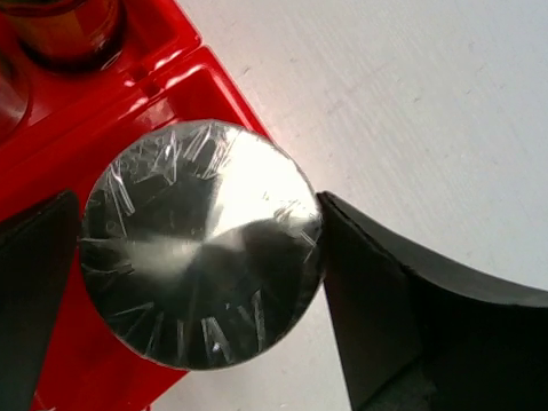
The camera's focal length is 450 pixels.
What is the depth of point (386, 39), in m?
0.309
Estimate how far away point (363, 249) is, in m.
0.102
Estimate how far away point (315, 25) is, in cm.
30.4
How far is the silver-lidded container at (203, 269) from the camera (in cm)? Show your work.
True span ≈ 6.7 cm
Opposite edges: (198, 122), (204, 369)
Span in the image = sqrt((204 - 198)^2 + (369 - 122)^2) = 247 px
Depth = focal length * true span / span in the image = 450 * 6.7 / 247 = 12.2 cm
